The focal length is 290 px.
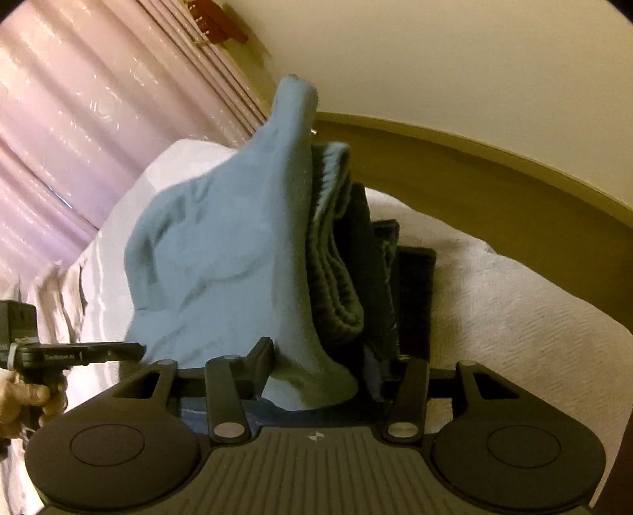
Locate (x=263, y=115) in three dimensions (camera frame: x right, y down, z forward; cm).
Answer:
(-31.7, -102.8, 173.2)

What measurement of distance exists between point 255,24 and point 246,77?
37.3cm

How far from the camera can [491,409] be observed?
5.9cm

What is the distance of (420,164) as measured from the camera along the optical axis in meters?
1.17

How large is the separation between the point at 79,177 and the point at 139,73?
0.69 meters

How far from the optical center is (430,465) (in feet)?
0.15

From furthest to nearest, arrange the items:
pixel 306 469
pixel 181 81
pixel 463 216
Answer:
pixel 181 81 → pixel 463 216 → pixel 306 469

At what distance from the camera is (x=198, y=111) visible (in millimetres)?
1509

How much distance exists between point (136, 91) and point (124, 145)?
328 mm

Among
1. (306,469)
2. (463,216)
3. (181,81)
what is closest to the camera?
(306,469)

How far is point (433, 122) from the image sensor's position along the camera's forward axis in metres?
1.10

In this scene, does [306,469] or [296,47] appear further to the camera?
[296,47]

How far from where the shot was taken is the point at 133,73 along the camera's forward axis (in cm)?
115.6

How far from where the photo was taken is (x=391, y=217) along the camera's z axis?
1.148 feet

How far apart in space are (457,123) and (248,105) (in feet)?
4.20

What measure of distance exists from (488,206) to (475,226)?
0.10 meters

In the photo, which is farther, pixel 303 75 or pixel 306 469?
pixel 303 75

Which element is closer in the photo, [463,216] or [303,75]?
[463,216]

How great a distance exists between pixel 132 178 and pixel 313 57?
124.0 cm

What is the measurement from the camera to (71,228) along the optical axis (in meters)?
1.33

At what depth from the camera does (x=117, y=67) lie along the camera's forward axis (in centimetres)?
107.7

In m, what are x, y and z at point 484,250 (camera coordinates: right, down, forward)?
(0.181, -0.023, 0.274)

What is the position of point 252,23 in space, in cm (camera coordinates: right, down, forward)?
(-34.0, -141.0, 121.2)
